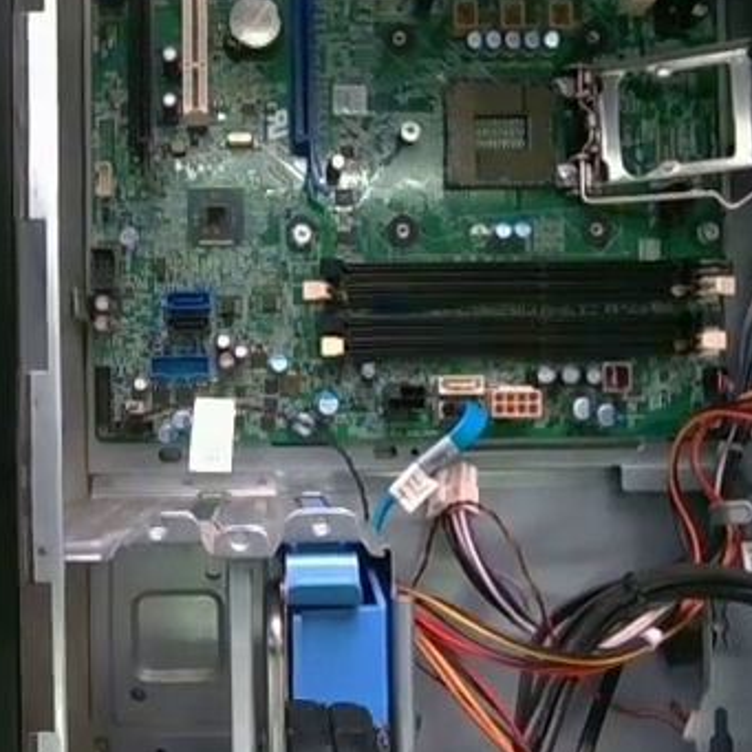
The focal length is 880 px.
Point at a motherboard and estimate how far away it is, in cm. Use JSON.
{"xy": [347, 232], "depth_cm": 33.8}
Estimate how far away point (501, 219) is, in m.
0.339
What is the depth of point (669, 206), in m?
0.338
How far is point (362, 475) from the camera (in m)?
0.346
